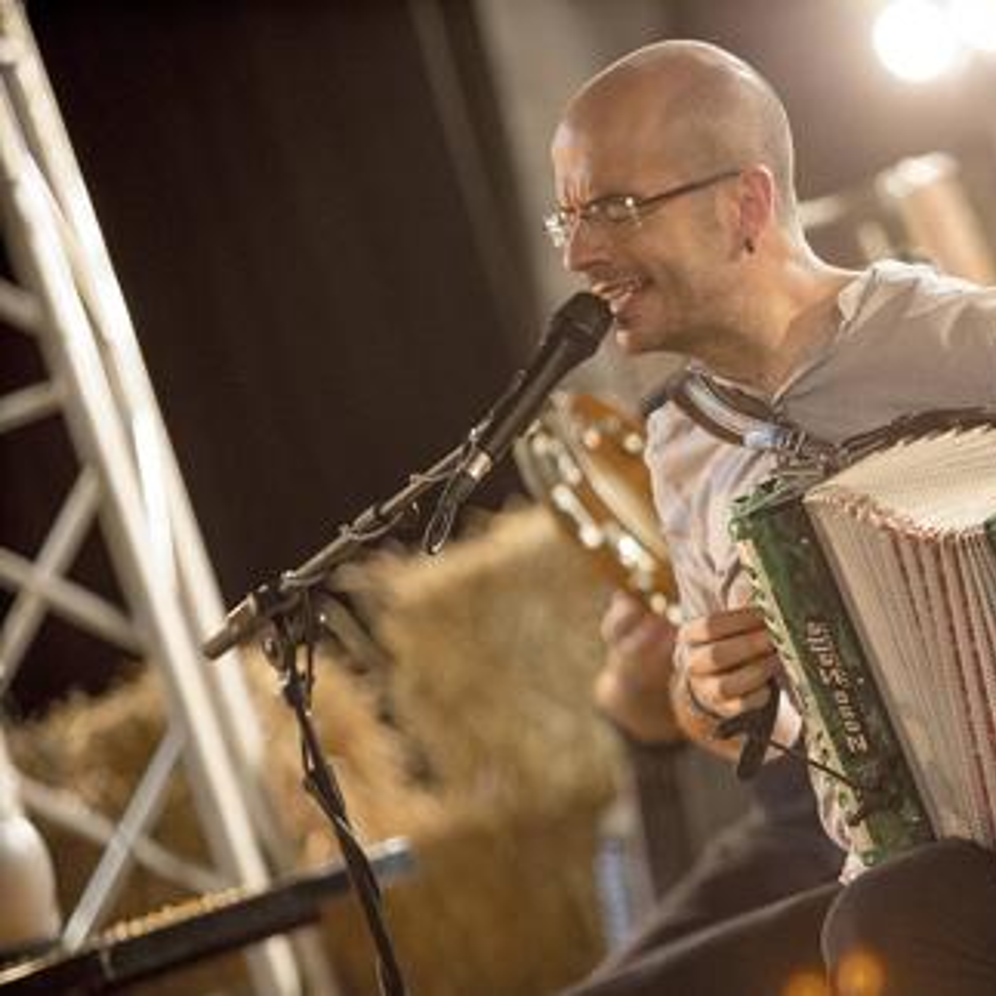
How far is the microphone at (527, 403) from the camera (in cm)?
443.4
